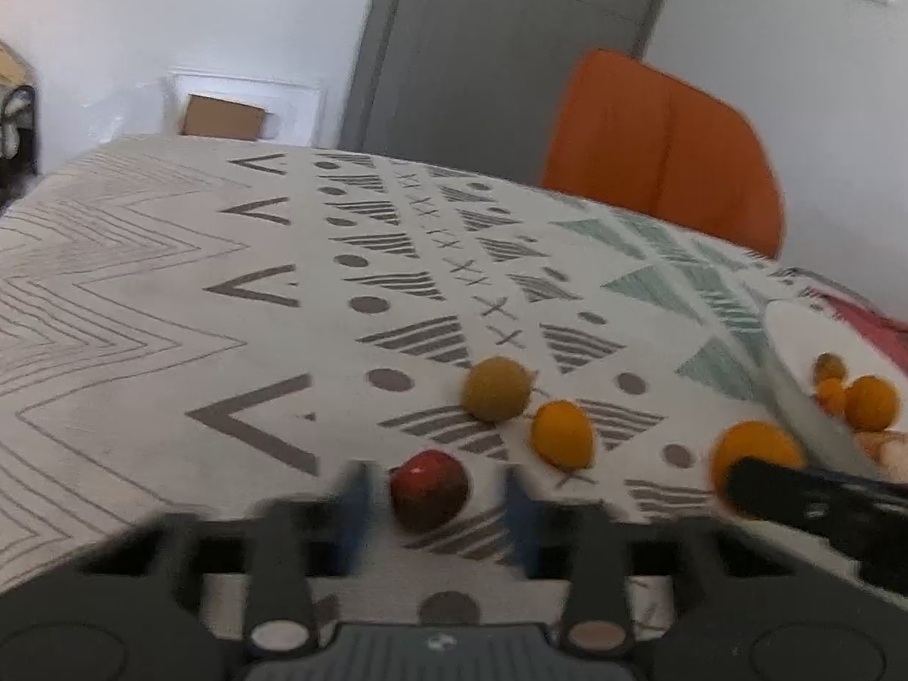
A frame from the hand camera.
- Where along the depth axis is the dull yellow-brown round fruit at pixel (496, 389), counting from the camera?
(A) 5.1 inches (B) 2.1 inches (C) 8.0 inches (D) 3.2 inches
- (C)
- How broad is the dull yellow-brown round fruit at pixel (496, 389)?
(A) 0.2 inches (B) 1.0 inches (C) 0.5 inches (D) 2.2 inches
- (B)
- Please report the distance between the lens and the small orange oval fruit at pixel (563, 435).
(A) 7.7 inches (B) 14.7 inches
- (A)
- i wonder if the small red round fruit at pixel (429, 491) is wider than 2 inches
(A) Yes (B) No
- (B)
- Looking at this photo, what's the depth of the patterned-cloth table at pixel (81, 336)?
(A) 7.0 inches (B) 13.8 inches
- (A)
